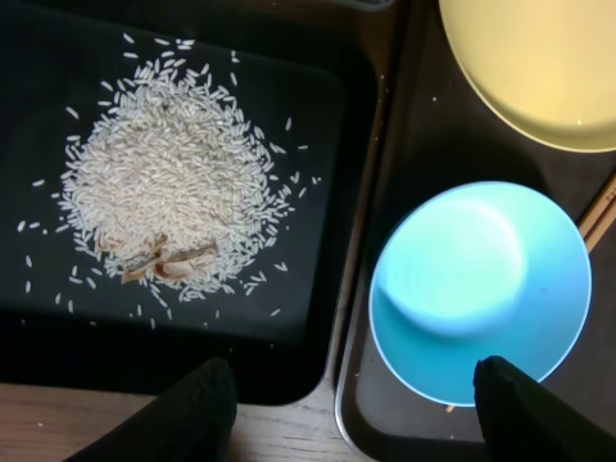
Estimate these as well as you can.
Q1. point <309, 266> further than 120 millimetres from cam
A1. Yes

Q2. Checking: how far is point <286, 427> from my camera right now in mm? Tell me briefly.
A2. About 269 millimetres.

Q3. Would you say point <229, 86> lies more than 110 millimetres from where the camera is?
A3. Yes

